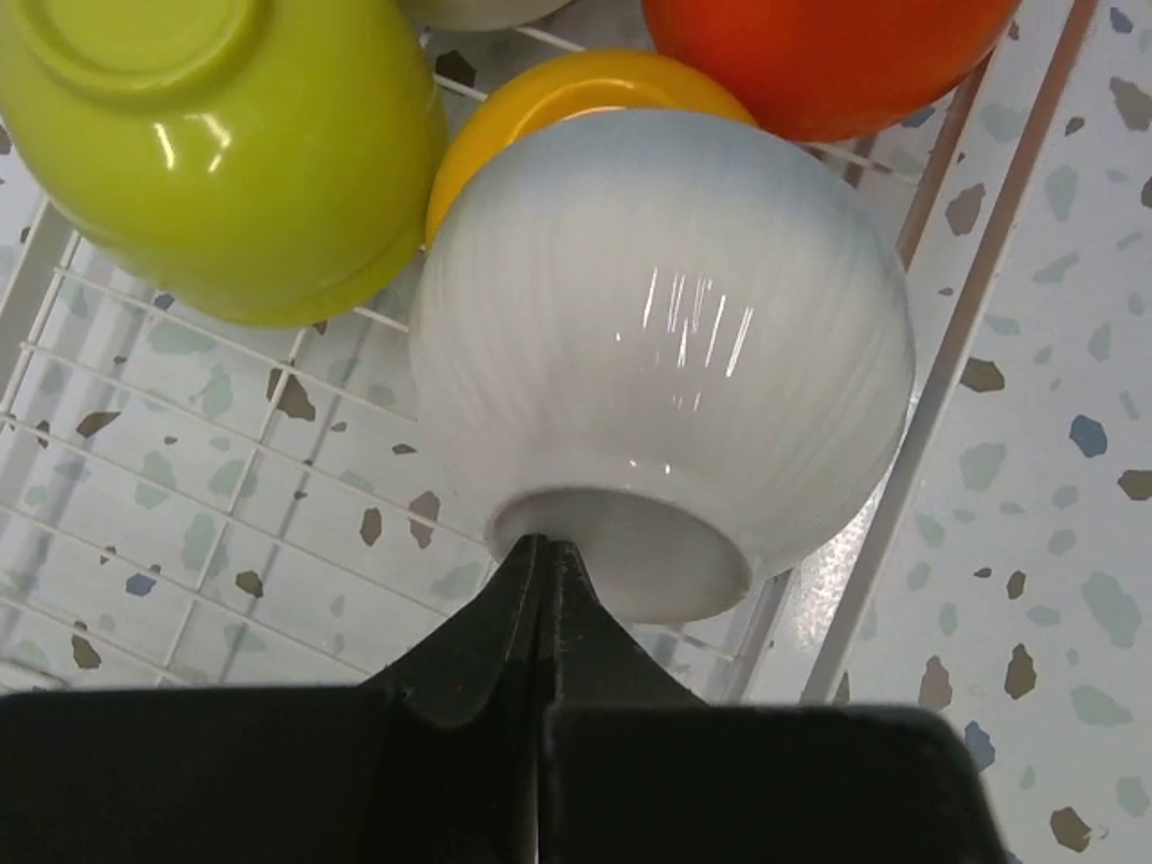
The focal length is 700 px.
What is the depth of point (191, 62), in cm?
14.6
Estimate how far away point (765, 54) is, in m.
0.19
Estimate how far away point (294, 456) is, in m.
0.27
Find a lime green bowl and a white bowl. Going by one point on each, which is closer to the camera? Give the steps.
Lime green bowl: pixel (234, 144), depth ≈ 15.9 cm
White bowl: pixel (665, 342), depth ≈ 11.0 cm
Compare the depths: 11.0 < 15.9
Closer to the camera: white bowl
